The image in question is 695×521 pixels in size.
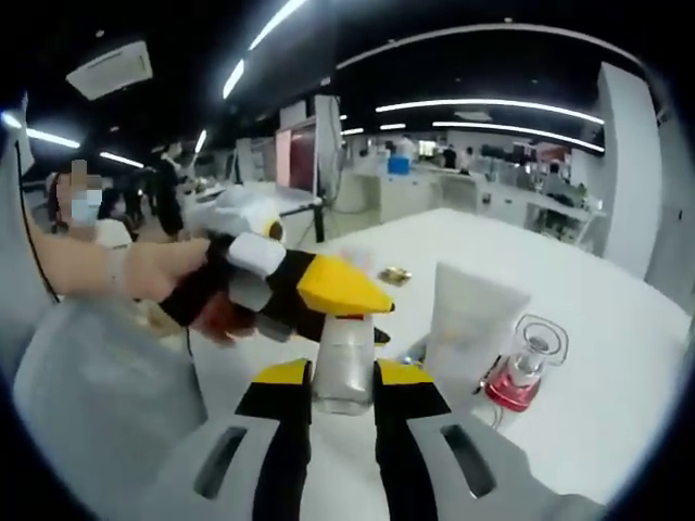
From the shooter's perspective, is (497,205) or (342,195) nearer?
(497,205)

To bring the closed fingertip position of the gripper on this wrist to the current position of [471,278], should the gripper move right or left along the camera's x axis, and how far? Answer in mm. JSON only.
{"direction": "right", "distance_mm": 61}

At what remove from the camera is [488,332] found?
112 mm

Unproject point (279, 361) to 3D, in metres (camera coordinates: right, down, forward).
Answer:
(-0.089, 0.140, 0.292)

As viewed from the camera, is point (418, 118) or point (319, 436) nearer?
point (319, 436)

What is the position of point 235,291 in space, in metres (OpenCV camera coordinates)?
(-0.077, 0.021, 0.151)

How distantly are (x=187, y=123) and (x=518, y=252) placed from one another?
456.9 cm

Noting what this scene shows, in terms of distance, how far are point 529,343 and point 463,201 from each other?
6.588ft

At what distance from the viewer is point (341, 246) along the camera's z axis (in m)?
0.670

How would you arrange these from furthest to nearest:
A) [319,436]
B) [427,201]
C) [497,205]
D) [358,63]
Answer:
[358,63], [427,201], [497,205], [319,436]

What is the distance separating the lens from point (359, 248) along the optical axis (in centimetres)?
65.7

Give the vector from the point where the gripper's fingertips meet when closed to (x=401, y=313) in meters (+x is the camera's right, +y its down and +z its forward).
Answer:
(0.088, 0.034, 0.256)

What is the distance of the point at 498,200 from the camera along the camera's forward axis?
6.033ft

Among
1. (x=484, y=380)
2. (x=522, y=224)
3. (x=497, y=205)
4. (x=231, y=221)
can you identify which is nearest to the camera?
(x=484, y=380)

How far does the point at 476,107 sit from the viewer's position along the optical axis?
3.186 meters

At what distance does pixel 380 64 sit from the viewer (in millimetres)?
2771

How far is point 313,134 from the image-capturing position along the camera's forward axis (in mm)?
566

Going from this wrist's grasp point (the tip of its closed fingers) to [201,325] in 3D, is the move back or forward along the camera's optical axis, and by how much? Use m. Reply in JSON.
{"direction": "forward", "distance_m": 0.040}

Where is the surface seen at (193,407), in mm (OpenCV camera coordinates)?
(-193, 188, 205)

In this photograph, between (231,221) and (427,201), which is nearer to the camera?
(231,221)

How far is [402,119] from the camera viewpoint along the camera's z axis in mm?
4037

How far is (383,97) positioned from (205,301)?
200.60 inches

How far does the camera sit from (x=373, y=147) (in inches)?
172.72

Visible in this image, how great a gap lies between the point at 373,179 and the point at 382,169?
20.0 centimetres

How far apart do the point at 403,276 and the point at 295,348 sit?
0.284m

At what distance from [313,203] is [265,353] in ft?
1.428

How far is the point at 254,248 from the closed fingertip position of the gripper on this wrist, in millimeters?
91
